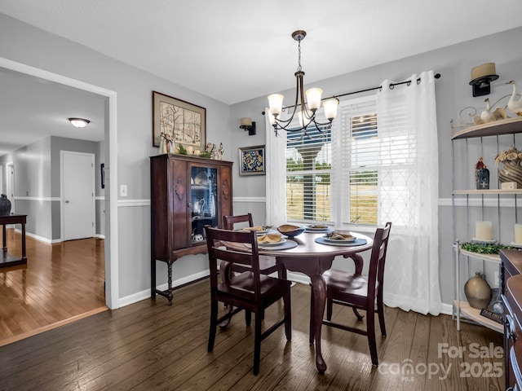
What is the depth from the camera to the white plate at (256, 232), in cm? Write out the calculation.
Edges: (242, 229), (267, 232)
Real size across the line of sight ≈ 21.0 cm
Apparent size = √((267 - 242)² + (232 - 229)²) = 25 px
Focal length ≈ 270 px
Distance = focal length × real size / apparent size = 270 × 21.0 / 25 = 226.8 cm
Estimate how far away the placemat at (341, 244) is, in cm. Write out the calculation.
Edges: (314, 241), (367, 242)
Real size across the line of sight ≈ 35.5 cm
Apparent size = √((367 - 314)² + (242 - 241)²) = 53 px
Distance = focal length × real size / apparent size = 270 × 35.5 / 53 = 180.8 cm
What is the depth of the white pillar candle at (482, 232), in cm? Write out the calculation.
Edges: (483, 220), (483, 241)
Real size across the line of sight ≈ 16.6 cm
Apparent size = 241 - 220 = 21 px
Distance = focal length × real size / apparent size = 270 × 16.6 / 21 = 213.4 cm
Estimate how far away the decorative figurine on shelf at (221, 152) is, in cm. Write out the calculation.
Edges: (221, 142), (221, 160)
Real size across the line of sight ≈ 23.3 cm
Apparent size = 160 - 142 = 18 px
Distance = focal length × real size / apparent size = 270 × 23.3 / 18 = 349.5 cm
